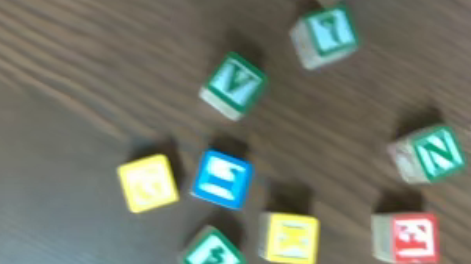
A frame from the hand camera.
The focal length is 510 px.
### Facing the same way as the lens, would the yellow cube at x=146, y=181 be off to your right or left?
Left.

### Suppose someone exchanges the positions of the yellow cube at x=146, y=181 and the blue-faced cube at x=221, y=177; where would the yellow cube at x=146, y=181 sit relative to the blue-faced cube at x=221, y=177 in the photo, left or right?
Right.

